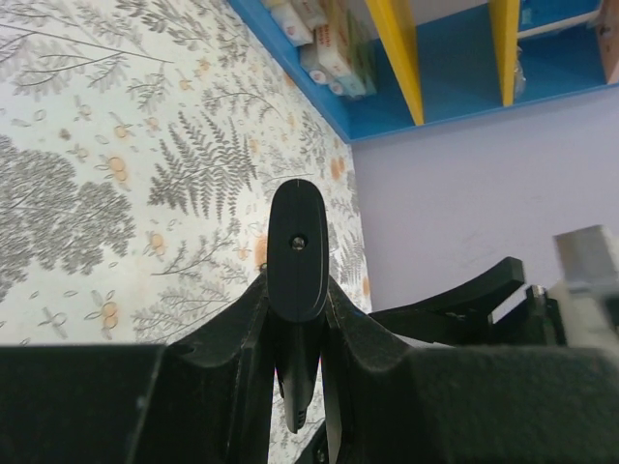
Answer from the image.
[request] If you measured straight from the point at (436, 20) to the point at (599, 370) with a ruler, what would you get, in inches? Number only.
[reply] 30.8
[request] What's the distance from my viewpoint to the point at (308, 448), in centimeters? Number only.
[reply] 45.4
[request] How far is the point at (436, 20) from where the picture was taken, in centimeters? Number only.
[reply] 67.1
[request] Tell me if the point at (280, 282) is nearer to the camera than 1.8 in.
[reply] No
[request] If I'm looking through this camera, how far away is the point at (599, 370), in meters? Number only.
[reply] 0.033
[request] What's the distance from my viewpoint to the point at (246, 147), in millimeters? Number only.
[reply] 400
